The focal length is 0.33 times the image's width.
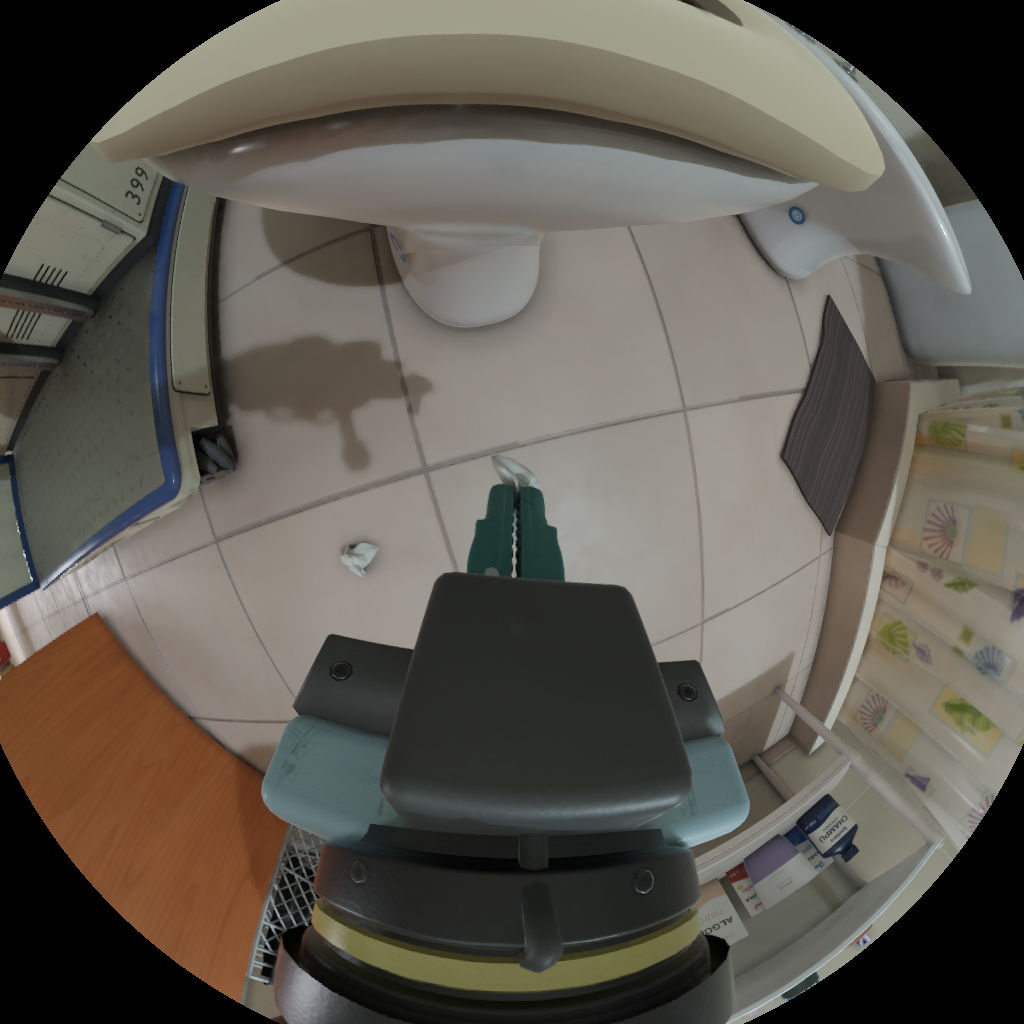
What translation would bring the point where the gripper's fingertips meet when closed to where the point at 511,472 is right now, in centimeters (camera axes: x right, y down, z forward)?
(-0.2, -1.4, -0.2)

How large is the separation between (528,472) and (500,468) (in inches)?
0.95

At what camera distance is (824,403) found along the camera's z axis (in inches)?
18.01

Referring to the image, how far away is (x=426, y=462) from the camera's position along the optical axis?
409mm

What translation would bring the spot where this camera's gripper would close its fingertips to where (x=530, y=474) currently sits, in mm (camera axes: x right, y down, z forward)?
(8, -14, 9)

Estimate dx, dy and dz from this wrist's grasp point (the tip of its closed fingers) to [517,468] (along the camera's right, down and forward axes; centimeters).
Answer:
(0.1, -1.7, 0.8)

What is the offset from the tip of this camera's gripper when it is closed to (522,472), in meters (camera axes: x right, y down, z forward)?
(0.004, -0.015, 0.008)

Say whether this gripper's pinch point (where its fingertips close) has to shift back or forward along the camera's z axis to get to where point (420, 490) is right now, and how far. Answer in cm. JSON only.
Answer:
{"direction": "forward", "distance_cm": 24.6}

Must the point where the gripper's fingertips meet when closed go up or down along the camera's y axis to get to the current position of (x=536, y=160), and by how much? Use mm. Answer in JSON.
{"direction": "up", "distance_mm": 60}

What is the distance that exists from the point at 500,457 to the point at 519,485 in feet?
0.059

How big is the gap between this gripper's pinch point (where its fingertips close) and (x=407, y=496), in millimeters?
280

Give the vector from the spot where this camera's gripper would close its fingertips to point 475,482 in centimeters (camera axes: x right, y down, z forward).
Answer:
(-4.7, -3.1, 25.3)

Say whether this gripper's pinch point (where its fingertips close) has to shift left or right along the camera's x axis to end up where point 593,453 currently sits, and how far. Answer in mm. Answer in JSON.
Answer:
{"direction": "right", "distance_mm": 105}

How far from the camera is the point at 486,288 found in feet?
0.938

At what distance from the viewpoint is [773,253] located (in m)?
0.359

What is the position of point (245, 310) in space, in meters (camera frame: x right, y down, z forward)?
(-0.393, -0.297, 0.326)

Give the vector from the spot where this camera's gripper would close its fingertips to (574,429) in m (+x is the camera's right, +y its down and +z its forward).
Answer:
(0.079, -0.101, 0.254)

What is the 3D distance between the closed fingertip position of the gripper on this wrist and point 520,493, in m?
0.012

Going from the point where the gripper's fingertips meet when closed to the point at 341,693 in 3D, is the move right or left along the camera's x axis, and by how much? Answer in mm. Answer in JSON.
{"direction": "left", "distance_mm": 32}

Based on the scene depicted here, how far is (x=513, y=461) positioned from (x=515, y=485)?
0.023 metres
